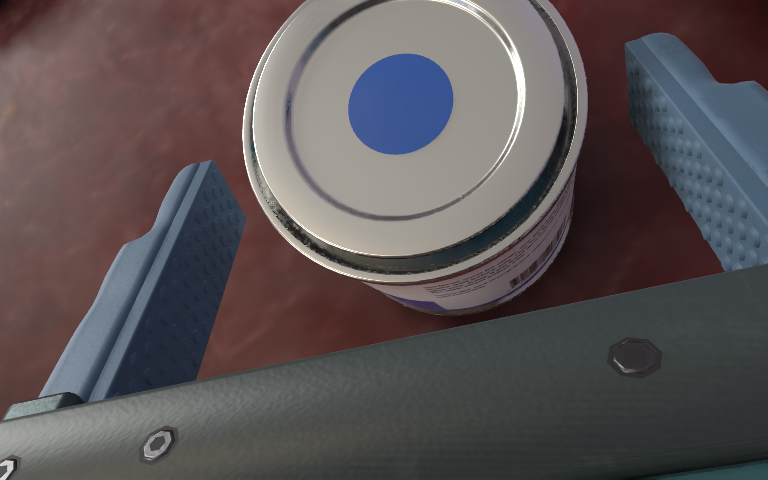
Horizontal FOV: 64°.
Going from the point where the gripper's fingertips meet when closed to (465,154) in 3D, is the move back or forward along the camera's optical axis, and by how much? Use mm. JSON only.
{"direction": "back", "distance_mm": 29}

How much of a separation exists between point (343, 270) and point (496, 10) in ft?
0.199

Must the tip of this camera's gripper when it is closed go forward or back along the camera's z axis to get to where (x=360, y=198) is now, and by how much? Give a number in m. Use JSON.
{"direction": "back", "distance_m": 0.025}

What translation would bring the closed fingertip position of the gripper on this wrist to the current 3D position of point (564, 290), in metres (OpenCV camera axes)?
(0.045, 0.039, 0.032)

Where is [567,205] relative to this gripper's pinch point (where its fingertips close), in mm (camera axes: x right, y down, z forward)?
(37, 16, 1)

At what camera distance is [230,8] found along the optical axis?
0.234 meters

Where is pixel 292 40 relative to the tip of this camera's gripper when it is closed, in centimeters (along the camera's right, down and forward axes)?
(-2.8, -1.9, -1.5)

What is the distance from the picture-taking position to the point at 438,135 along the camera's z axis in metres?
0.124

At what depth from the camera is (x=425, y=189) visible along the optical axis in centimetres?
12.2

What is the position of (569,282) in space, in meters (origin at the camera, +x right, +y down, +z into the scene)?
(0.055, 0.013, 0.183)

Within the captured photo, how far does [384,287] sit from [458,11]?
6.1 cm

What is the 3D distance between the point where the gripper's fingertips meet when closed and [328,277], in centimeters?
6.8

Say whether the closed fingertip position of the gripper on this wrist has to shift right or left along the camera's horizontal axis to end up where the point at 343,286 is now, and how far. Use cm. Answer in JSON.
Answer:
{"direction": "left", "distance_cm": 2.1}

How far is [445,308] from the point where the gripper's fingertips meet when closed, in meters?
0.051

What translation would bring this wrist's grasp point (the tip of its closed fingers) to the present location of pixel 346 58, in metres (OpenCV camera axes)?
(-0.016, -0.015, -0.018)

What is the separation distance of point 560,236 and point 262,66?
91mm

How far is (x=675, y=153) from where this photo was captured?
0.116 metres

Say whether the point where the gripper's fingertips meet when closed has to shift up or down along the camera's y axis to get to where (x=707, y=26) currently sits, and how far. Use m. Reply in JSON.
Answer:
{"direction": "up", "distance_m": 0.040}

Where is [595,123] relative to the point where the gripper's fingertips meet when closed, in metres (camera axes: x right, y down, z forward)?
(0.057, -0.011, 0.040)

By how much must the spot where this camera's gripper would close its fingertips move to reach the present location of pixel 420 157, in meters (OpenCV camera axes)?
(-0.001, 0.008, -0.027)
